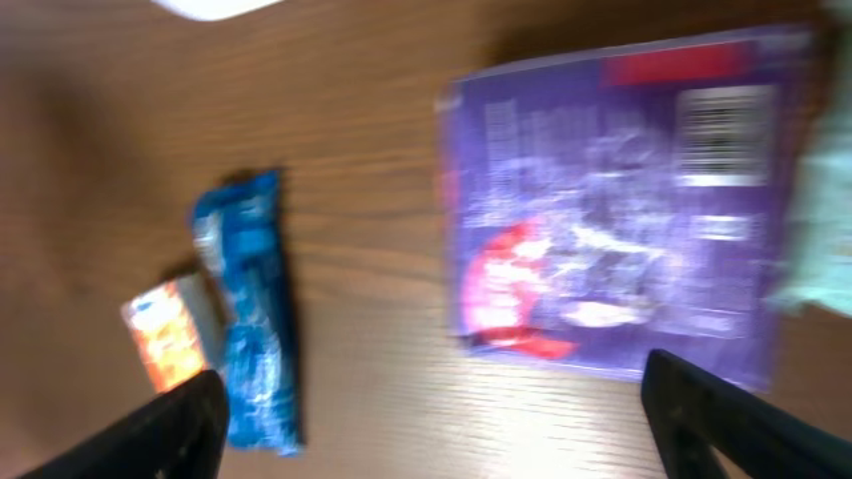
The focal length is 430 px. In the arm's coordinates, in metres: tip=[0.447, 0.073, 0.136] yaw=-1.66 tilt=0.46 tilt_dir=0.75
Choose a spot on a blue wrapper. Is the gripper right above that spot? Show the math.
Blue wrapper: at (234, 214)
Going straight down, the gripper lands at: (498, 296)
Offset right in the picture ≈ -0.162 m
Offset up in the picture ≈ 0.028 m
Picture right, in the arm's axes = (cos(yaw), sin(yaw)) = (cos(-1.66), sin(-1.66)) = (-0.089, -0.996)
Picture up, in the arm's axes = (-sin(yaw), cos(yaw)) = (0.996, -0.089)
Move = offset right · picture right + offset up · picture up = -0.162 · (-0.089, -0.996) + 0.028 · (0.996, -0.089) = (0.042, 0.159) m
Goal = tip + move = (0.447, 0.073) + (0.042, 0.159) = (0.489, 0.232) m
Length of the move = √(0.042² + 0.159²) = 0.164 m
Lined up (within 0.02 m)? 0.164 ≥ 0.02, so no
